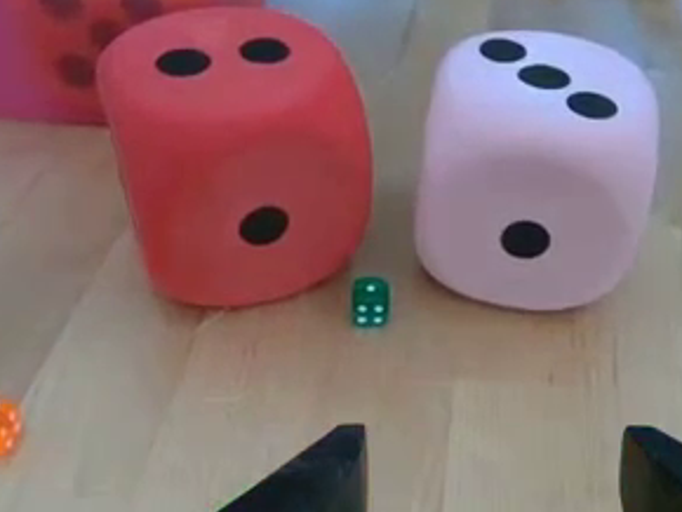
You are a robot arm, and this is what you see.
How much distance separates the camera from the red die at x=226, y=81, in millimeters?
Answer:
246
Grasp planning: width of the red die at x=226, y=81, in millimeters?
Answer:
82
